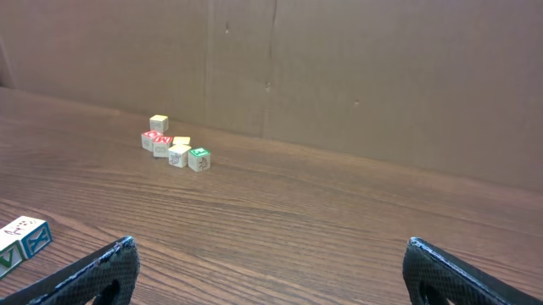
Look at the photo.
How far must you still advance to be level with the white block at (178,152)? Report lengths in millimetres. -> About 366 millimetres.
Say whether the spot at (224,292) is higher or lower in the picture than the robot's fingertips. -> Lower.
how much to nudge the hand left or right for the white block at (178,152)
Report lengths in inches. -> 6.4 inches to the left.
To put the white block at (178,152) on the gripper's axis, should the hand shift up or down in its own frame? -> Down.
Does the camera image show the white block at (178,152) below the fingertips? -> No.
